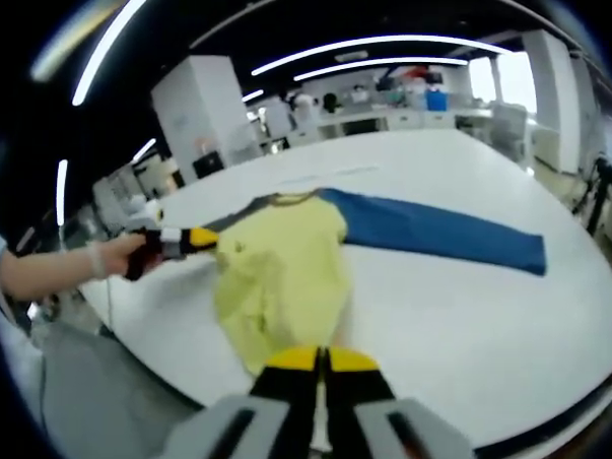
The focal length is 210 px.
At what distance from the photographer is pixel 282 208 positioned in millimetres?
473

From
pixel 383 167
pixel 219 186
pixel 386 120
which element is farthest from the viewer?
pixel 386 120

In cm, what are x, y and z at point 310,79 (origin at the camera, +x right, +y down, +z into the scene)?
(4.6, -475.6, 550.3)

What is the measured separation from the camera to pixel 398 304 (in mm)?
195

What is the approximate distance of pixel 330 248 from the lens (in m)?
0.283

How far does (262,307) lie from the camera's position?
0.759 ft

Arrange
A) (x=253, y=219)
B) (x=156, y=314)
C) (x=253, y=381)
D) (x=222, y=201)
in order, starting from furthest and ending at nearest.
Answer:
(x=222, y=201)
(x=253, y=219)
(x=156, y=314)
(x=253, y=381)

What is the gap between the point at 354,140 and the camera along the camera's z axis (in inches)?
37.23

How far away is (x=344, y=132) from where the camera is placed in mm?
3272

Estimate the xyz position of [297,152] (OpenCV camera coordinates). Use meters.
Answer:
(-0.045, -0.393, 1.038)

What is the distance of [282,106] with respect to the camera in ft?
7.570

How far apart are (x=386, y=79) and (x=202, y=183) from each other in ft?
19.548

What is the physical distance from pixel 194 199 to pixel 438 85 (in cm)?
549.5

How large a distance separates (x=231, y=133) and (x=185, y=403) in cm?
332.6

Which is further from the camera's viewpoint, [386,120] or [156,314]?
[386,120]

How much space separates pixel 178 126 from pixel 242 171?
2.539m

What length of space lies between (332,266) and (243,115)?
362.5cm

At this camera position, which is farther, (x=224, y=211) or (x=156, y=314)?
(x=224, y=211)

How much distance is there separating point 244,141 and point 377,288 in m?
2.972

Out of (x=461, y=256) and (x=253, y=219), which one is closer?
(x=461, y=256)

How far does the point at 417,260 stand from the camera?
0.771 ft

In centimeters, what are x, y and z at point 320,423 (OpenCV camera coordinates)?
(0.8, 15.2, 11.4)

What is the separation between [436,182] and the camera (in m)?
0.389
